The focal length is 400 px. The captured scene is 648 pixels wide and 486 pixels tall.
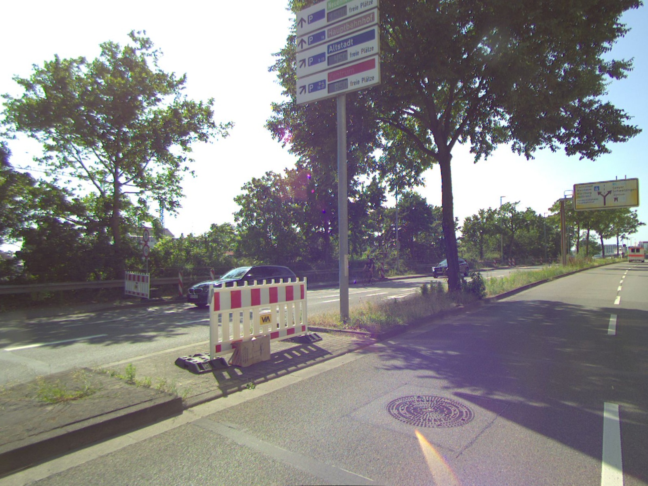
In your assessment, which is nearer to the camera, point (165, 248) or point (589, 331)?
point (589, 331)

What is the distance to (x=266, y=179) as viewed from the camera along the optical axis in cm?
3023

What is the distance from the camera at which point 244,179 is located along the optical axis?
29.0 m

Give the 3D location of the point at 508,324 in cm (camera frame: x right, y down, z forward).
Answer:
(394, 166, 833)

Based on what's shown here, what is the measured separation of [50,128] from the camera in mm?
19641

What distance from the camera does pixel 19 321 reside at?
11309 millimetres

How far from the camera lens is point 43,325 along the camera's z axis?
10437 mm

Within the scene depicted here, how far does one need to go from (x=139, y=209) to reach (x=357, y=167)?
12.7 m

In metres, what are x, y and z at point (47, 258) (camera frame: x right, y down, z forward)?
(-10.99, 0.60, 16.37)

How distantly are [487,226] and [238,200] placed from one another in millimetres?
38562

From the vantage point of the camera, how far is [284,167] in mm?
32913

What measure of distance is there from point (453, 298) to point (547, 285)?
8.13m

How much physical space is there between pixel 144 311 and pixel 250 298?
318 inches

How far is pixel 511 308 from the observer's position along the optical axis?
1074 cm

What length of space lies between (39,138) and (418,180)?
18669 millimetres

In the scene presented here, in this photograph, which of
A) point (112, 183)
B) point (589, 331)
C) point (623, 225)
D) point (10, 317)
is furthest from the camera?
point (623, 225)

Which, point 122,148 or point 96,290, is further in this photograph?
point 122,148

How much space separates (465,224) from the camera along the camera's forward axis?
56290 mm

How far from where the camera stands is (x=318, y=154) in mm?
12158

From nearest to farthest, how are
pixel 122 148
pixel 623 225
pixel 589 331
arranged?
pixel 589 331
pixel 122 148
pixel 623 225

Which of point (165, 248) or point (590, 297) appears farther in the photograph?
point (165, 248)

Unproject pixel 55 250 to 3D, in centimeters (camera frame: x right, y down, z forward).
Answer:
(-1052, 29, 1610)

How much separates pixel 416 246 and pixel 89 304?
36.6 metres
